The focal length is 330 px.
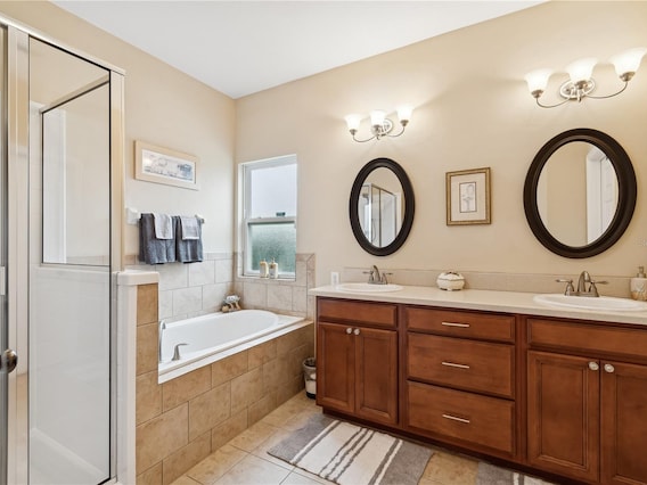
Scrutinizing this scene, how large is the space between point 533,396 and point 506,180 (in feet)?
4.42

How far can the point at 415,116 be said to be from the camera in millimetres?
2613

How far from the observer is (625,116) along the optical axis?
2001 millimetres

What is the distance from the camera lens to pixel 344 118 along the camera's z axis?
2893 millimetres

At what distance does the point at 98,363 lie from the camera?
158 centimetres

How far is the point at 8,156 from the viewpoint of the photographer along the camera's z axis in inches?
55.0

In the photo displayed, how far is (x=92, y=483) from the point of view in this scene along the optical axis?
1.52 m

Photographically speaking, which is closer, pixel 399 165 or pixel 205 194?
pixel 399 165

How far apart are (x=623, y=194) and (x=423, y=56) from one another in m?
1.63

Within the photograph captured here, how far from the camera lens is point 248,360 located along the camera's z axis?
223 cm

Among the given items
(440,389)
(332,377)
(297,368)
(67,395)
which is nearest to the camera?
(67,395)

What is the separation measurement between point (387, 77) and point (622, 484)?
9.26ft

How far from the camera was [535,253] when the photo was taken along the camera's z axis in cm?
221

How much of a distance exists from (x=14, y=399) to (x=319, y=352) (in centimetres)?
160

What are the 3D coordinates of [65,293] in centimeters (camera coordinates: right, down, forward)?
(-130, 26, 165)

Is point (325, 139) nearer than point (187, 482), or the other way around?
point (187, 482)

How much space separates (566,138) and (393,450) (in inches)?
86.1

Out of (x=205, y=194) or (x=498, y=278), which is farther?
(x=205, y=194)

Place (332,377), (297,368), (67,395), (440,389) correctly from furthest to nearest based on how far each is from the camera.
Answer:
1. (297,368)
2. (332,377)
3. (440,389)
4. (67,395)

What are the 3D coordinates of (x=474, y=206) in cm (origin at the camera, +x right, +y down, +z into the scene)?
(106, -25, 238)

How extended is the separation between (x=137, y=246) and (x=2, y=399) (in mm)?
1373

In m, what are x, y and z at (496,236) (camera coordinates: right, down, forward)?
(1.18, -0.04, 2.33)

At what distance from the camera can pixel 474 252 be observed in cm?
239
